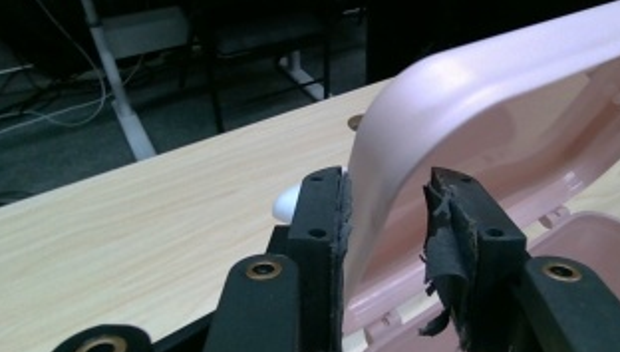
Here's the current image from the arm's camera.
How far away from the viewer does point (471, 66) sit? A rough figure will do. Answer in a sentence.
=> The camera is 9 centimeters from point (471, 66).
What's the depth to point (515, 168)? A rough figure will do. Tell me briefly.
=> 24 centimeters or so.
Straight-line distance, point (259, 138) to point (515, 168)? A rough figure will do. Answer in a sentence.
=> I'd say 39 centimeters.
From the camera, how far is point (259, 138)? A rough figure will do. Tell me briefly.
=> Around 58 centimeters.
